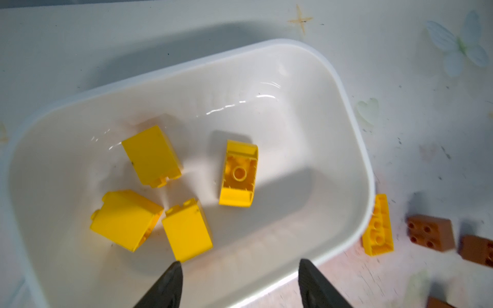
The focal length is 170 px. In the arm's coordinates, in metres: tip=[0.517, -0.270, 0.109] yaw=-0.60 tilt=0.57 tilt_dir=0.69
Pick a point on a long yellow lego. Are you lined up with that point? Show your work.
Long yellow lego: pixel (148, 148)
Spot straight below the gripper: (223, 227)
Offset right in the picture ≈ -0.066 m
Offset up in the picture ≈ 0.070 m
Picture right, in the arm's axes = (cos(yaw), sin(yaw)) = (cos(-0.60), sin(-0.60)) = (0.825, -0.565)
Picture up, in the arm's axes = (-sin(yaw), cos(yaw)) = (0.565, 0.825)
Move = offset right · picture right + offset up · picture up = -0.066 · (0.825, -0.565) + 0.070 · (0.565, 0.825) = (-0.015, 0.095) m
Goal = tip + move = (0.517, -0.270) + (-0.015, 0.095) = (0.502, -0.175) m
Length of the move = √((-0.015)² + 0.095²) = 0.096 m
Lined up (within 0.02 m)? 0.096 ≥ 0.02, so no
